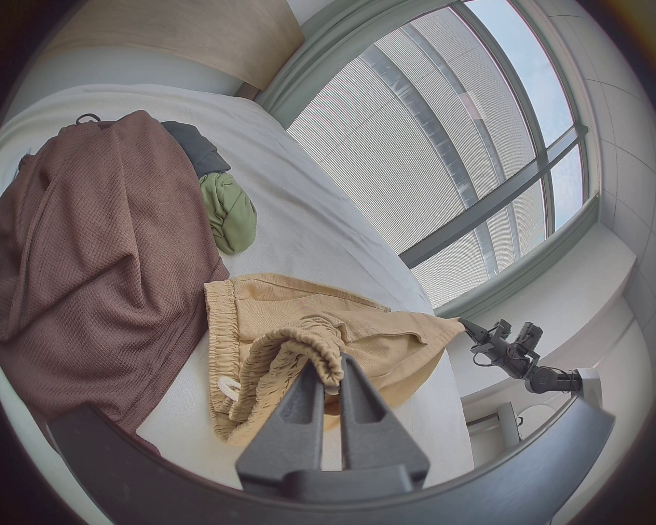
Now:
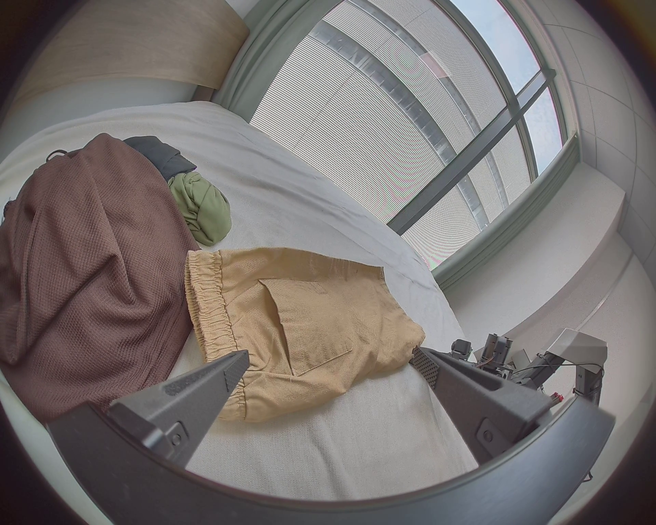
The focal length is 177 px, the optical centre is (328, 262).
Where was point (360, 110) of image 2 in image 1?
[395, 140]
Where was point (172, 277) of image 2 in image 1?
[187, 285]
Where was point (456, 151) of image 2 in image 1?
[478, 194]
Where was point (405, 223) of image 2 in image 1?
[417, 258]
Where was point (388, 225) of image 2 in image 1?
[400, 256]
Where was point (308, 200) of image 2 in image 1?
[330, 221]
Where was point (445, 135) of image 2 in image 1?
[469, 175]
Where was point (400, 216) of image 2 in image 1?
[413, 251]
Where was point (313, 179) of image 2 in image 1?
[337, 199]
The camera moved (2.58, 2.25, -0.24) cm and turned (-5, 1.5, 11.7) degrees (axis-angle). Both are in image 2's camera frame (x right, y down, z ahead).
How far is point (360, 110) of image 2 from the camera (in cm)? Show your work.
Same point in image 1: (395, 140)
Lens distortion: too large to triangulate
Depth ~ 89.7 cm
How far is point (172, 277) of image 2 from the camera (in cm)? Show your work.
Same point in image 1: (187, 285)
Lens distortion: too large to triangulate
Depth ~ 14.7 cm
